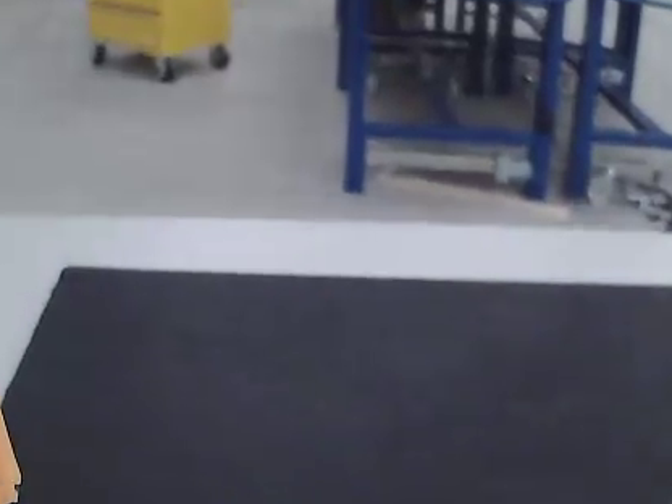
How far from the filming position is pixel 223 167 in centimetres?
374.2

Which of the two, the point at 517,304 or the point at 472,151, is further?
the point at 472,151

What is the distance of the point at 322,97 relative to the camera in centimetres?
475.9

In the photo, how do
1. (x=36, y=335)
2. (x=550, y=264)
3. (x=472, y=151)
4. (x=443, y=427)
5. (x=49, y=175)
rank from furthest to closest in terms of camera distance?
(x=472, y=151) → (x=49, y=175) → (x=550, y=264) → (x=36, y=335) → (x=443, y=427)

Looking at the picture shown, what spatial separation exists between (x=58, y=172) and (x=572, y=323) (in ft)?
10.145

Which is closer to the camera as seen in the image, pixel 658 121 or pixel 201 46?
pixel 658 121

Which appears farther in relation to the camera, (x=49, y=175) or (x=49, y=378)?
(x=49, y=175)

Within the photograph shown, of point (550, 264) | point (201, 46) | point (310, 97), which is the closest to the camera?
point (550, 264)

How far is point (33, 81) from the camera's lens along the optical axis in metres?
4.852

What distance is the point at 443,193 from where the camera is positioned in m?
3.662

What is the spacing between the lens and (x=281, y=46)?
577.4 centimetres

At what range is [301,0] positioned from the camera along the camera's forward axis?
7384mm

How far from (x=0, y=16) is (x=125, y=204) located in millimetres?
4076

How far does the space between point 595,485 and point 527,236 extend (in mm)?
481

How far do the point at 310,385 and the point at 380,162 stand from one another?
3.237 metres

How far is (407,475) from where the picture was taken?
0.660 m

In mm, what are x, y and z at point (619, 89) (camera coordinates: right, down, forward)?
(1536, -889, 4579)

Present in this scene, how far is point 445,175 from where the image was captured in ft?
12.602

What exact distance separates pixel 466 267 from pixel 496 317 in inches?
4.73

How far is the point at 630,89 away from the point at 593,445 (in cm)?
437.9

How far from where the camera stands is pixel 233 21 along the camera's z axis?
255.74 inches

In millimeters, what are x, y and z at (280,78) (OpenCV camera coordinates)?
(-322, -998, 5052)

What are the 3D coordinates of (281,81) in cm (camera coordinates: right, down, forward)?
(-31.0, -97.1, 501.0)
